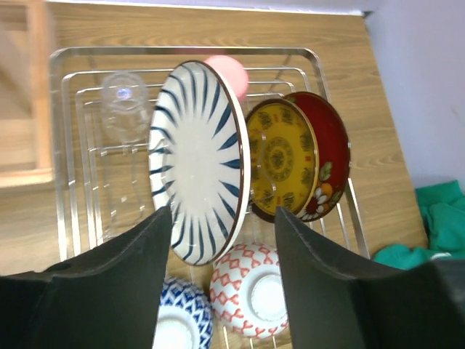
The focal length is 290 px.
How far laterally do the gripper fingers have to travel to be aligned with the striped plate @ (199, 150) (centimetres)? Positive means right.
-2.8
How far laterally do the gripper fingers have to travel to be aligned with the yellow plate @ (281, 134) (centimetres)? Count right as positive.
6.5
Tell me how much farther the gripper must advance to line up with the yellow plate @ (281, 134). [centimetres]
18.1
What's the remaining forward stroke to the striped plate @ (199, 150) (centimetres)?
12.1
